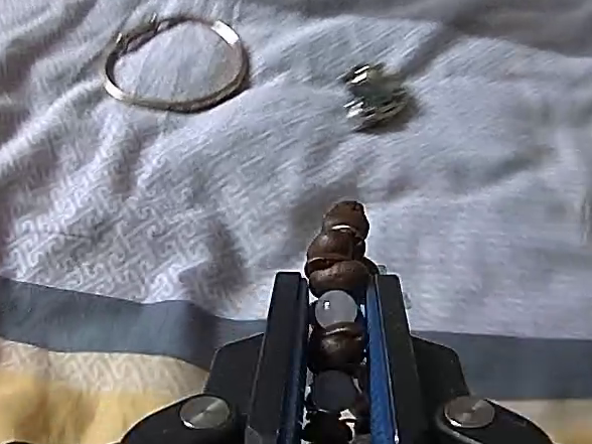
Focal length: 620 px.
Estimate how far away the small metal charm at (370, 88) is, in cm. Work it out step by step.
Physical size ≈ 3.2 cm
Edges: (359, 65), (388, 123)
Size in the image = √((388 - 359)² + (123 - 65)²) = 65 px
Distance = focal length · physical size / size in the image = 620 · 3.2 / 65 = 30.5 cm
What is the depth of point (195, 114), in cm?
26.9
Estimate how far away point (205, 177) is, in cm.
24.5
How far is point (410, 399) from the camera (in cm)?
8.1
